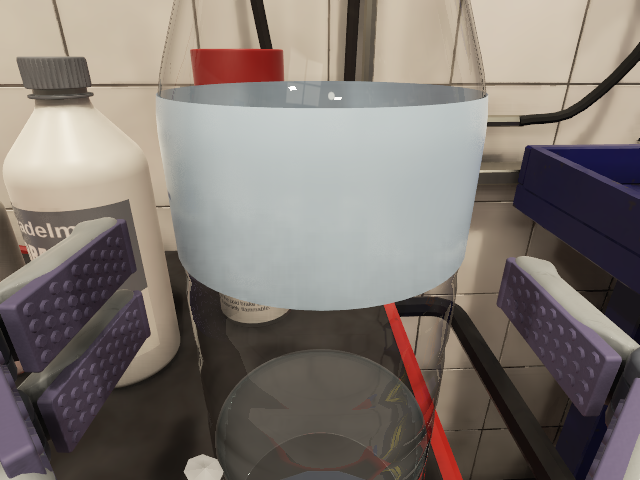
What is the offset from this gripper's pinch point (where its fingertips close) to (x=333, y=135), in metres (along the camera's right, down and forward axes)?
(0.002, -0.031, -0.067)

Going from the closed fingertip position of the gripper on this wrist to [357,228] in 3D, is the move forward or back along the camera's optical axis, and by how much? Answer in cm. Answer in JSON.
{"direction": "back", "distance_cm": 5.9}

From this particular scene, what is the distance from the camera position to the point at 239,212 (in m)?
0.074

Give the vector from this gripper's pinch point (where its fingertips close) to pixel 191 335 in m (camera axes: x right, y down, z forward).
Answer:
(-0.108, 0.067, 0.197)

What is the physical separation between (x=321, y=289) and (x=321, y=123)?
32 mm

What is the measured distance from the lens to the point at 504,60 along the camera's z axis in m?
0.622

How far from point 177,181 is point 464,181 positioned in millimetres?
60

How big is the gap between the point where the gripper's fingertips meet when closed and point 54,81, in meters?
0.190

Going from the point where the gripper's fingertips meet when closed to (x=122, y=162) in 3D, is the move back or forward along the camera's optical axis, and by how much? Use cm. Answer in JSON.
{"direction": "forward", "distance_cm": 9.7}

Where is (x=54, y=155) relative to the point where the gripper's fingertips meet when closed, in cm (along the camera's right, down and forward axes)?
(-14.2, -5.9, 7.9)

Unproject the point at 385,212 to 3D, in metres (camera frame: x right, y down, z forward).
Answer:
(0.012, -0.005, 0.073)

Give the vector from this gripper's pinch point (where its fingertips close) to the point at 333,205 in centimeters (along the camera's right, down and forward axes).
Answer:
(0.2, -2.0, -6.2)

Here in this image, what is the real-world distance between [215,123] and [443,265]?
0.182 feet

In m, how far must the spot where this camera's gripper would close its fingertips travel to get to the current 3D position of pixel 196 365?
0.207

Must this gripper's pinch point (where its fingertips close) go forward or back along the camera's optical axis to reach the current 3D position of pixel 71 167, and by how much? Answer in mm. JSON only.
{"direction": "forward", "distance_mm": 80}

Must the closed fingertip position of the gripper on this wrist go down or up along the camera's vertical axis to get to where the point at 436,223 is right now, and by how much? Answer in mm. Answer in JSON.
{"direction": "up", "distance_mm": 17}

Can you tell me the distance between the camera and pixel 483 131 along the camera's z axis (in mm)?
84

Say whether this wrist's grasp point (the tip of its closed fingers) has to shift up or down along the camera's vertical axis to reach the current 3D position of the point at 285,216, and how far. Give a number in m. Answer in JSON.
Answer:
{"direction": "up", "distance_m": 0.018}

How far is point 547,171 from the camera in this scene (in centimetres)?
54.5

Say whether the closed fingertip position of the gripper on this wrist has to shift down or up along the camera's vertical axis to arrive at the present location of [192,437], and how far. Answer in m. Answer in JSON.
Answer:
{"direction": "down", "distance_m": 0.108}
